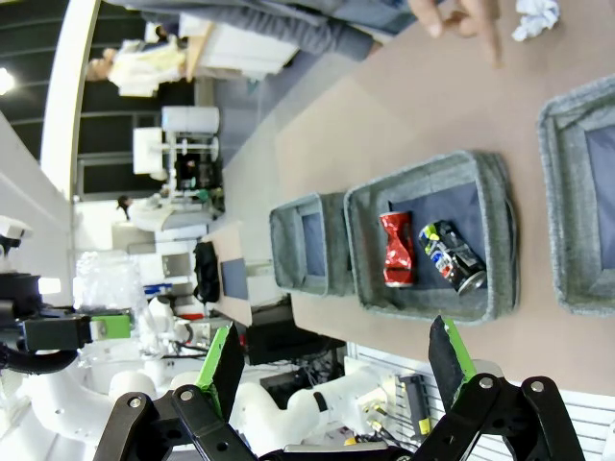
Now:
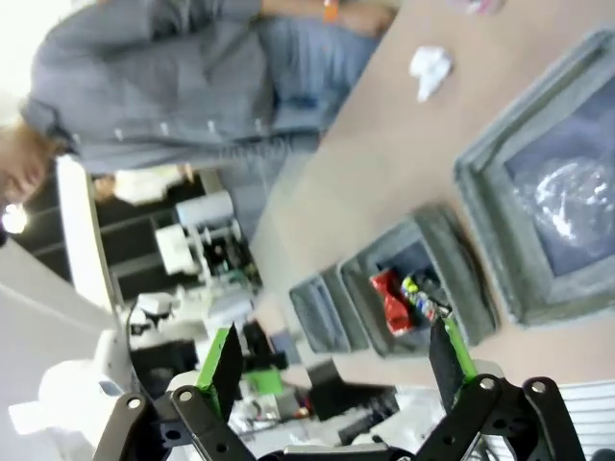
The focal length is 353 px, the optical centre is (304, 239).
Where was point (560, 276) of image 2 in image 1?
[608, 269]
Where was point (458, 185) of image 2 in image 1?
[541, 132]
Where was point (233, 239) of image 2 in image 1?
[208, 158]
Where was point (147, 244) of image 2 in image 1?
[123, 141]
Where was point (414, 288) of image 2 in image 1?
[436, 237]
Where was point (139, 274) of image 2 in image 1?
[106, 167]
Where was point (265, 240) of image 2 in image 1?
[241, 167]
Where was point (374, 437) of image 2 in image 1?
[316, 394]
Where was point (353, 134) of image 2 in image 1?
[409, 59]
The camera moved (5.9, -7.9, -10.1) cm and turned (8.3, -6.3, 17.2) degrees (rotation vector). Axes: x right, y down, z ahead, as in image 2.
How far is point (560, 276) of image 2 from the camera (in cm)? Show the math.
Match in image 1: (608, 269)
Lens distortion: too large to triangulate
Estimated depth: about 34.6 cm
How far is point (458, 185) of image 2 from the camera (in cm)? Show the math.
Match in image 1: (541, 132)
Lens distortion: too large to triangulate
Estimated depth: about 39.0 cm
